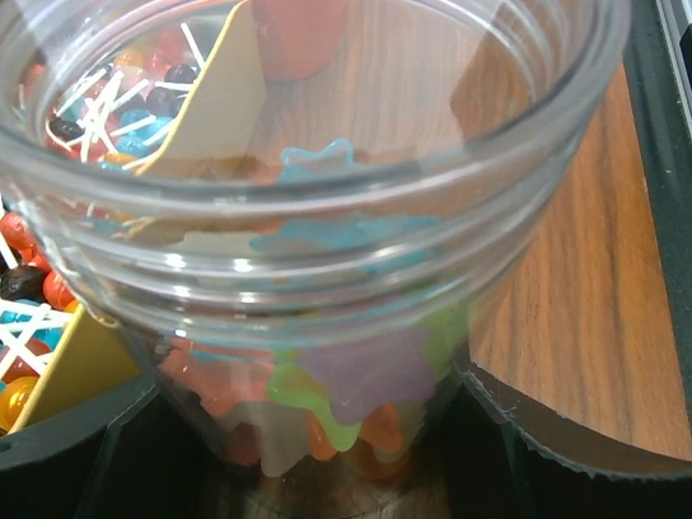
Between the spot at 99,435 and the spot at 575,196, the lens is nearest to the spot at 99,435.
The camera sees the spot at 361,421 at a depth of 59 millimeters.
Measured in 3D, the distance from the spot at 668,363 to the spot at 575,196 is 72 millimeters.
Of the spot at 668,363 and the spot at 83,331, the camera is closer to the spot at 83,331.
As the crow flies, the spot at 127,1 to the spot at 99,435 is 76 millimeters.
The depth of the spot at 127,1 is 91 millimeters.
